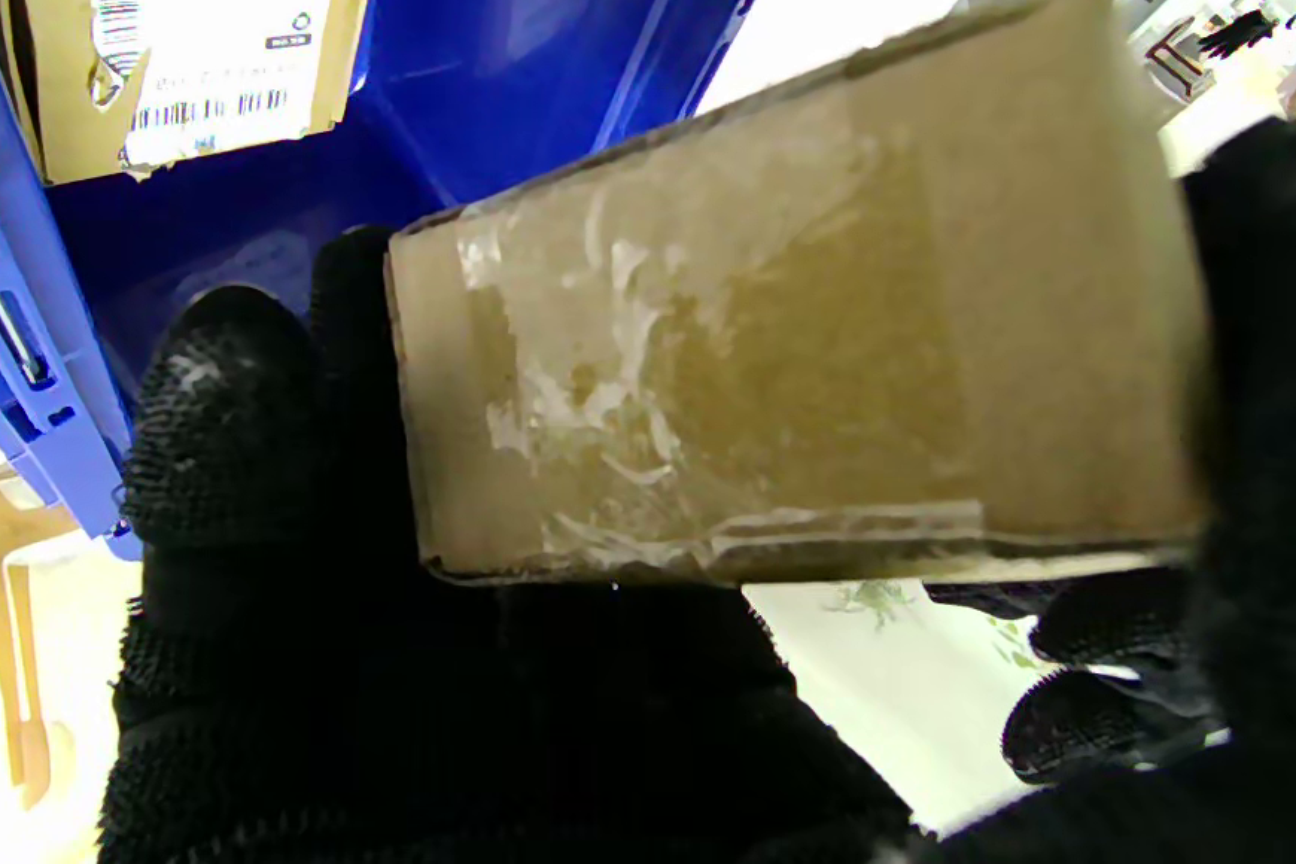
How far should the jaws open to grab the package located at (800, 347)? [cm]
About 4.4 cm.
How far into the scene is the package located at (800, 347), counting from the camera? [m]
About 0.072 m.
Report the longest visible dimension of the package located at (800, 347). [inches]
About 3.1 in.
